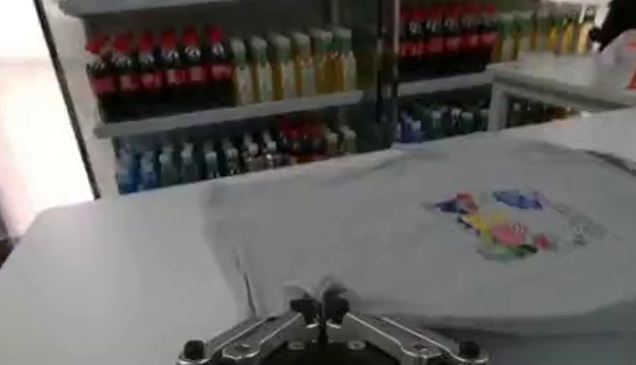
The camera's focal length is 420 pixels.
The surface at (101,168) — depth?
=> That's 129.6 centimeters.
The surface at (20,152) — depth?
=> That's 176.6 centimeters.
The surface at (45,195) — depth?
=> That's 185.9 centimeters.
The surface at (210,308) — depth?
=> That's 37.0 centimeters.
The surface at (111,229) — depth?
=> That's 51.6 centimeters.
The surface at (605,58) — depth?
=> That's 109.0 centimeters.
